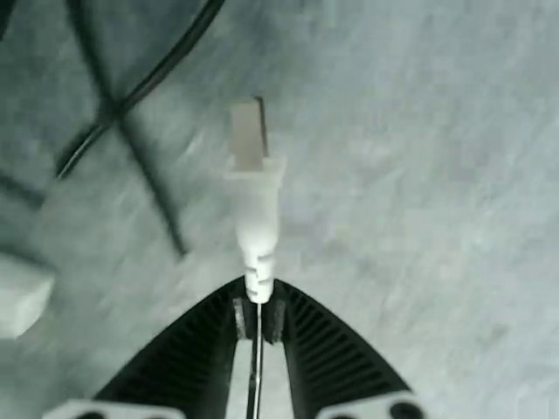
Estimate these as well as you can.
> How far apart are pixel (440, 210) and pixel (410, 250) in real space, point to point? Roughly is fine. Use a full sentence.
Measured in 3D, the distance from pixel (440, 210) to pixel (410, 250) is 23 millimetres.
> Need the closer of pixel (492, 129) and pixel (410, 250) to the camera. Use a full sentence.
Out of pixel (492, 129) and pixel (410, 250), closest to the camera is pixel (492, 129).
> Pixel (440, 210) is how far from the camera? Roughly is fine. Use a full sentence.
From the viewpoint of this photo, pixel (440, 210) is 174 millimetres away.
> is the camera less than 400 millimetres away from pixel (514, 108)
yes
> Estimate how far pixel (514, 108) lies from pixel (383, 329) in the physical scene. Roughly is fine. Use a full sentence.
Taking depth into account, pixel (383, 329) and pixel (514, 108) are 120 millimetres apart.
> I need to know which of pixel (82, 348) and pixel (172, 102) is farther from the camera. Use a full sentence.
Between pixel (82, 348) and pixel (172, 102), the one lying at greater depth is pixel (82, 348).
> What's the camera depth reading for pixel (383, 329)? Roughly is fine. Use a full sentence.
Judging by eye, pixel (383, 329) is 205 millimetres from the camera.
